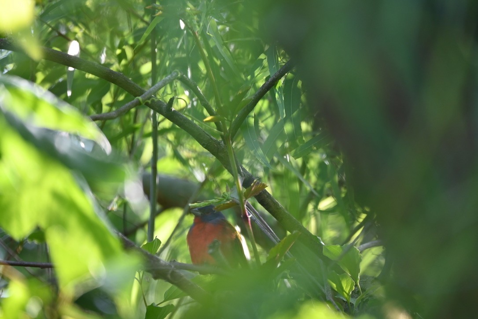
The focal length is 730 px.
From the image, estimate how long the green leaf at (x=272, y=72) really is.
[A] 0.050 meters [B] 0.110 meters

B

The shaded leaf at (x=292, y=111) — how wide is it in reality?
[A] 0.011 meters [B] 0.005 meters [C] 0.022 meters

C

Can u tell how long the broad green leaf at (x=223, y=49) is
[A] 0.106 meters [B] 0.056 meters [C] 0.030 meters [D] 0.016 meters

A

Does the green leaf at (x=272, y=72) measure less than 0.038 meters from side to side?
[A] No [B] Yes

B

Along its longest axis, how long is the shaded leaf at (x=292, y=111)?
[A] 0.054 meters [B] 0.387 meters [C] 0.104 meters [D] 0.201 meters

C

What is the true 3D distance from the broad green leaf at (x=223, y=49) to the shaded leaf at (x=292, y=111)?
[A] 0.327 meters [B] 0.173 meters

B

